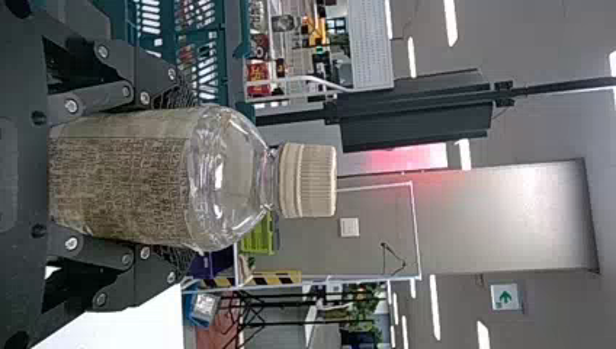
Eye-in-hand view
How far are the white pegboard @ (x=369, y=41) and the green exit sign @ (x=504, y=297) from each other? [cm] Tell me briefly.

They're about 269.1 cm apart.

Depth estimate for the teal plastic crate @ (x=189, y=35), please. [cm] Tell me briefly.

Its depth is about 54.4 cm.

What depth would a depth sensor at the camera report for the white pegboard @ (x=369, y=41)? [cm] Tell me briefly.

It's about 154.2 cm away.

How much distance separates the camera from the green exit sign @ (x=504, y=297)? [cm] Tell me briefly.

288.5 cm or so.

